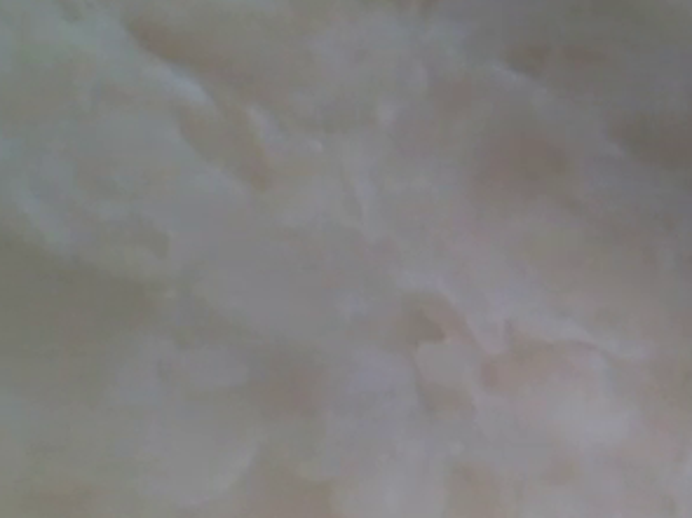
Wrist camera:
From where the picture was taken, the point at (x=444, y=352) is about 9.0 inches away.
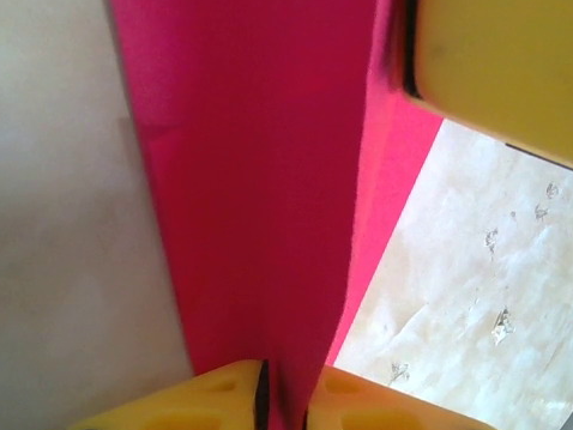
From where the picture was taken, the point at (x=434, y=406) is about 2.9 inches away.
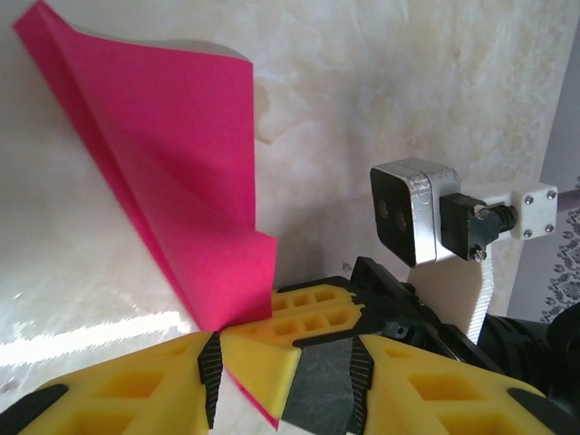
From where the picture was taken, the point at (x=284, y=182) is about 7.1 inches away.
